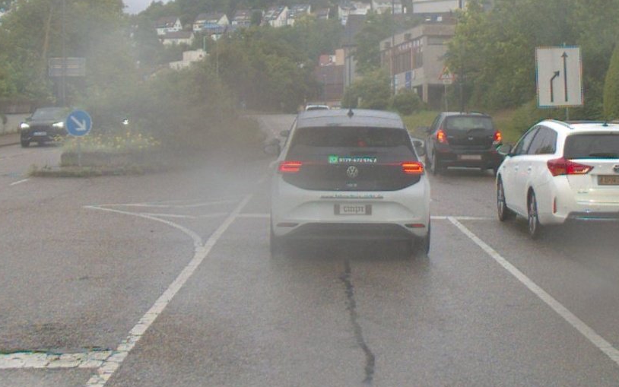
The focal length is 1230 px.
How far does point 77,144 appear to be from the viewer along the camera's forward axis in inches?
1127

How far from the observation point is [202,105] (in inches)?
1378

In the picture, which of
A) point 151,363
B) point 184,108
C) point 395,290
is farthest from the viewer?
point 184,108

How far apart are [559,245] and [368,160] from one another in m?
3.06

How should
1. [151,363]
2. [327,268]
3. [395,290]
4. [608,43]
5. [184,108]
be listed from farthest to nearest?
[608,43] → [184,108] → [327,268] → [395,290] → [151,363]

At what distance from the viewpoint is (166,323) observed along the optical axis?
920 cm

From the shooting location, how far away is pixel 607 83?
2890 cm

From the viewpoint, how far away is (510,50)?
156ft

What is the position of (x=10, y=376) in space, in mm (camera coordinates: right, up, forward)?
(-1754, -1020, 7406)

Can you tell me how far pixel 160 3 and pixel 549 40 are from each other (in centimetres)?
1538

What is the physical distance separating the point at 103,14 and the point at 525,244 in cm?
6503

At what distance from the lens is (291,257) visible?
12.9 metres

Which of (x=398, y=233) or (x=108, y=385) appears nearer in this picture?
(x=108, y=385)

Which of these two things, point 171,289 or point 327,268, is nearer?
point 171,289

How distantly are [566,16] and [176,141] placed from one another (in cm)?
1409

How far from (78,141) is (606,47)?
1519 cm

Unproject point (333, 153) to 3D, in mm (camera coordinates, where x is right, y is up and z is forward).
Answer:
(249, 394, 12640)

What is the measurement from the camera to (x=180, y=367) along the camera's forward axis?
25.0 ft

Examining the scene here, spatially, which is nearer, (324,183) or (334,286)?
(334,286)

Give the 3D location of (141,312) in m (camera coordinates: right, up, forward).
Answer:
(-1.28, -0.87, 9.56)

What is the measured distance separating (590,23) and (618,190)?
23928 millimetres

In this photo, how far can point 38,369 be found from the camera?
756cm

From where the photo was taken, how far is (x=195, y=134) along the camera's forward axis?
1342 inches
